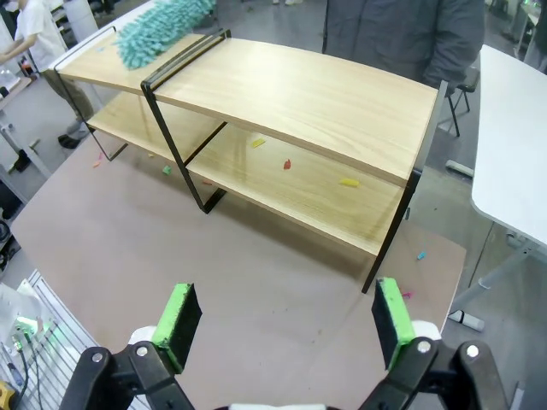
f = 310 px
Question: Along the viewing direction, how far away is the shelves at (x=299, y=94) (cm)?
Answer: 37.0 cm.

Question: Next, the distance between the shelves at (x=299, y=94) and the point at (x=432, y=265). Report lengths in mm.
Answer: Approximately 414 mm.

